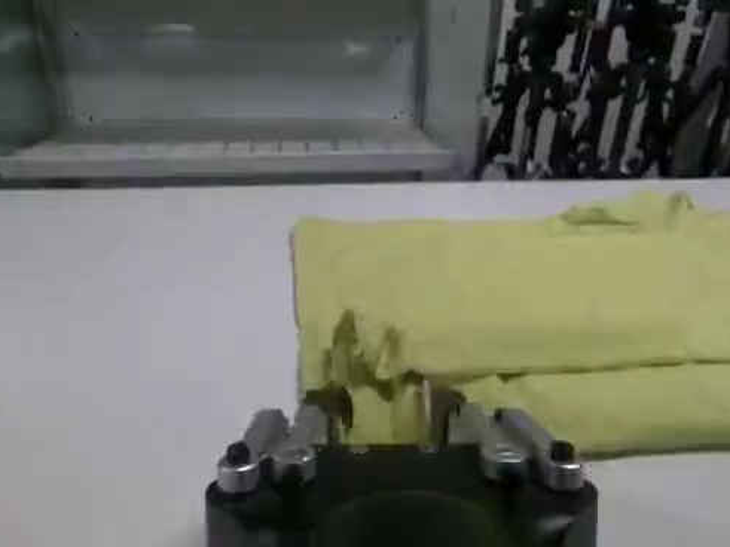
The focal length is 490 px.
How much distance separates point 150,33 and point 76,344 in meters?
1.164

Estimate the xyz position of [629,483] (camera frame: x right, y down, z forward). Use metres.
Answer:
(0.112, 0.090, 0.208)

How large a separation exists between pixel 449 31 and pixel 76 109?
3.063 feet

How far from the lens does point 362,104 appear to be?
133.9 centimetres

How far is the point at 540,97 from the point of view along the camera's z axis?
44.40 inches

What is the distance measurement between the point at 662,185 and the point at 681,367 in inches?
17.05

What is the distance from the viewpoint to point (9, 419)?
218 mm

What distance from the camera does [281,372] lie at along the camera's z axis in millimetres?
256

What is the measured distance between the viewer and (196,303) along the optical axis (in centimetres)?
31.8

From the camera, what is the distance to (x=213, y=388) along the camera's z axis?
0.243 metres

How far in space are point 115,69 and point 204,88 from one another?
216mm

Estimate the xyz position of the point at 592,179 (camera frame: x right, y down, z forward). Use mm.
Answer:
(573, -238, 1249)

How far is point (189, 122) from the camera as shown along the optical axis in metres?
1.257

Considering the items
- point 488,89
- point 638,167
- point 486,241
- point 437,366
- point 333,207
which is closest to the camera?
point 437,366

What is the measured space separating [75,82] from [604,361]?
1365 millimetres

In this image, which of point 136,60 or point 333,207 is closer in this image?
point 333,207

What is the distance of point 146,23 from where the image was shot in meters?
1.177

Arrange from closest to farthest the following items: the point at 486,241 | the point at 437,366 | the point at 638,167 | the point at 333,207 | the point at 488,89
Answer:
1. the point at 437,366
2. the point at 486,241
3. the point at 333,207
4. the point at 488,89
5. the point at 638,167

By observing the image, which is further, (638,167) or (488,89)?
(638,167)

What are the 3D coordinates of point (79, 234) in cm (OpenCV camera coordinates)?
(-25.1, -3.4, 42.4)

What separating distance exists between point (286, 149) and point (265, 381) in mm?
880

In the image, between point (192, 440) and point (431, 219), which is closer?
point (192, 440)

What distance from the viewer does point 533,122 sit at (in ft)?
3.726
